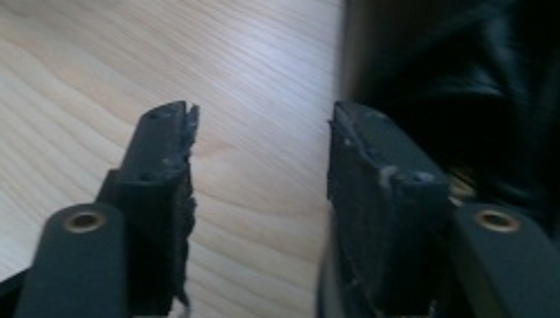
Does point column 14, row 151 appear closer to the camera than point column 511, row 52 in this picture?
No
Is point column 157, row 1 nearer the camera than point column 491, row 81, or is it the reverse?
Point column 491, row 81
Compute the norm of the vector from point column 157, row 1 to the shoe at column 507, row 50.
16.4 cm
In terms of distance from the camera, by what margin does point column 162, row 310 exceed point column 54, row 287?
2.4 cm
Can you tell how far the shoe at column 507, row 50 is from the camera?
14.2 cm
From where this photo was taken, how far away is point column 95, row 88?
23.3 cm
